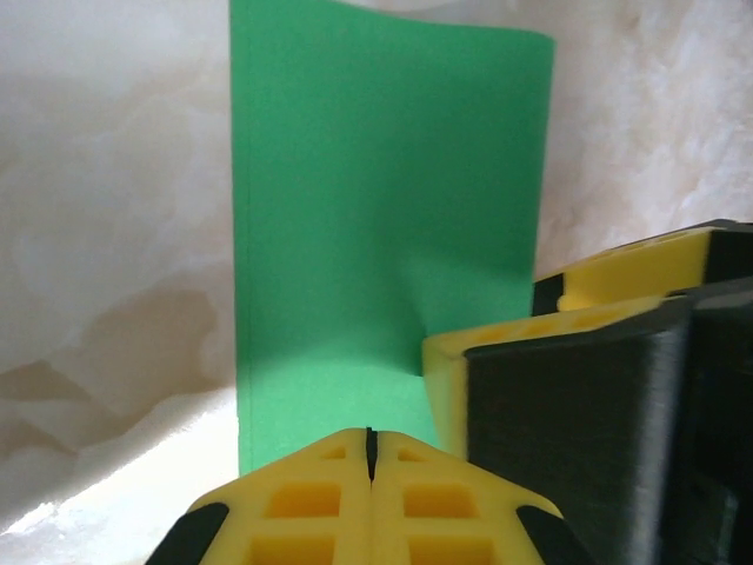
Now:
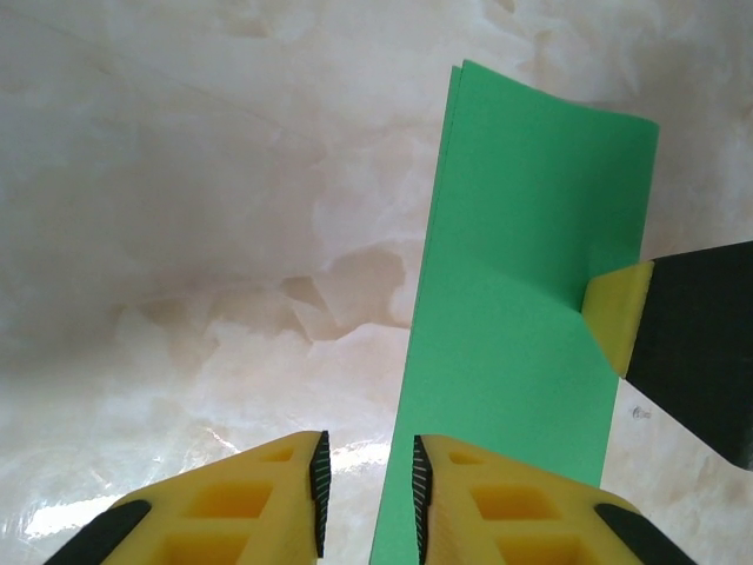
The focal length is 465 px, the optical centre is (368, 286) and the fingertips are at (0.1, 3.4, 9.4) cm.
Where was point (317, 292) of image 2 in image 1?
[64, 379]
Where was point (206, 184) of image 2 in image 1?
out of view
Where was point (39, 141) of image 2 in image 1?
out of view
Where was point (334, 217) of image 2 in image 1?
[65, 259]
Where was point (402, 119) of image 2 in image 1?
[160, 77]
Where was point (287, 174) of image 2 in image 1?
out of view
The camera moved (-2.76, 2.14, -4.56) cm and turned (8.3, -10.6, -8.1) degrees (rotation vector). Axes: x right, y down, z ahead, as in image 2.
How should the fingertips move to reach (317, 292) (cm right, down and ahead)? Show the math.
In image 1: (64, 379)
Lens distortion: small
Corrected for the turn = (64, 379) rotated by (-8.3, 10.6, 8.1) degrees = (154, 403)
Shift in x = 154 - 317 = -163 px
Pixels from centre = 154 - 368 = -214 px
Depth = (focal length * move right - pixels from centre * move ahead) / shift = (465 * (-2.76) - (-214) * (-4.56)) / (-163) = (-1283.4 - 975.84) / (-163) = -2259.24 / (-163) = 13.9 cm
Right of the camera = (x - centre x) * depth / focal length = (317 - 368) * 13.9 / 465 = -1.5 cm
Down from the camera = (y - centre y) * depth / focal length = (292 - 286) * 13.9 / 465 = 0.2 cm
Offset = (right, down, depth) - fingertips = (-1.5, 0.2, 13.9) - (0.1, 3.4, 9.4) = (-1.6, -3.2, 4.5) cm
Is that point where the fingertips would close? no
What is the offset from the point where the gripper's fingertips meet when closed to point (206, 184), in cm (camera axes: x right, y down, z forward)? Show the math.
In image 1: out of view, so can't triangulate
Depth ~ 12.0 cm
Right of the camera = (x - centre x) * depth / focal length = (206 - 368) * 12.0 / 465 = -4.2 cm
Down from the camera = (y - centre y) * depth / focal length = (184 - 286) * 12.0 / 465 = -2.6 cm
Offset = (right, down, depth) - fingertips = (-4.2, -2.6, 12.0) - (0.1, 3.4, 9.4) = (-4.3, -6.0, 2.6) cm
Is that point where the fingertips would close? no
